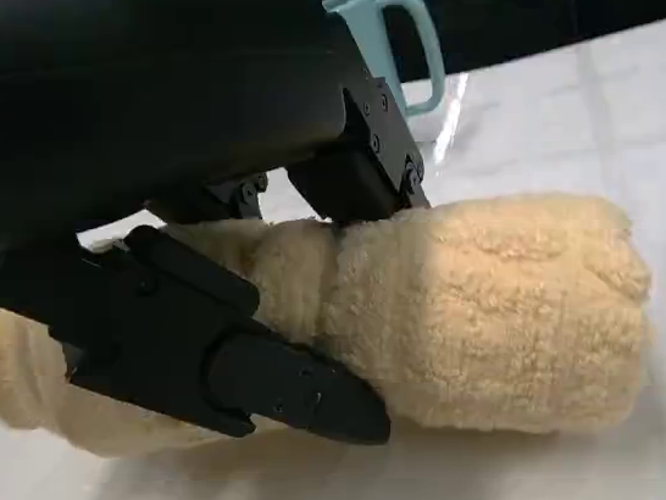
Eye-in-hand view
how much further back is the surface at (534, 451) compared to the surface at (449, 316)
(A) 10.4 centimetres
(B) 4.8 centimetres
(C) 2.2 centimetres
(C) 2.2 centimetres
I'd like the distance from the camera to the surface at (488, 488).
(A) 26.6 centimetres
(B) 12.4 centimetres
(C) 5.8 centimetres
(B) 12.4 centimetres
Of the two, the surface at (620, 376) and the surface at (282, 434), which is closest to the camera?
(A) the surface at (282, 434)
(B) the surface at (620, 376)
(B) the surface at (620, 376)
